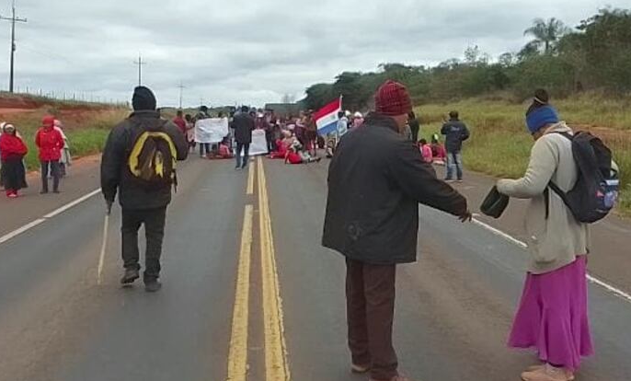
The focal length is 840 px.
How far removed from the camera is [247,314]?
7.27 m

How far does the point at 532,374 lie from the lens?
5.62 meters

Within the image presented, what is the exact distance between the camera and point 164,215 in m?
8.54

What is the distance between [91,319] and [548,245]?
3900 mm

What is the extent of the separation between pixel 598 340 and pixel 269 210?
875 cm

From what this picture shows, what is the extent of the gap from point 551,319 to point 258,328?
2.38 metres

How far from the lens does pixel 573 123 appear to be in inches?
1483

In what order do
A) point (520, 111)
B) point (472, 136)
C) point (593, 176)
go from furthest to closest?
1. point (520, 111)
2. point (472, 136)
3. point (593, 176)

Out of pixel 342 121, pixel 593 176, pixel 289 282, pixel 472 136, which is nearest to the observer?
pixel 593 176

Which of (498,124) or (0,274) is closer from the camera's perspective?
(0,274)

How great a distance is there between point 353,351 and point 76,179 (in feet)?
58.5

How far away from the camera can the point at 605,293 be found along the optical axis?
8.38 m

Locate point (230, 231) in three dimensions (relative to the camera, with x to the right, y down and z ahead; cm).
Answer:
(-124, 59, 1221)

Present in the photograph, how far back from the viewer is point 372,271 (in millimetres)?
5352

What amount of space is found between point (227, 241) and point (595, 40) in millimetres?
57014

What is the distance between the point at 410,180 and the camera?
5.21 metres

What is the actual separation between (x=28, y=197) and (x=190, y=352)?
41.6 ft

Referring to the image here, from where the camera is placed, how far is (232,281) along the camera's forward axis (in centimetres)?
867

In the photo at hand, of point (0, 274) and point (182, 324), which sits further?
point (0, 274)

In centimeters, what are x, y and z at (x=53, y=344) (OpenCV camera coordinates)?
(-202, 119, 646)

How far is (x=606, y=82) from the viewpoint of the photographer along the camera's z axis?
191ft

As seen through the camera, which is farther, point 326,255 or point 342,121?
point 342,121

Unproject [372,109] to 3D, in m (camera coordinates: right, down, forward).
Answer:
(0.37, -0.53, 5.52)
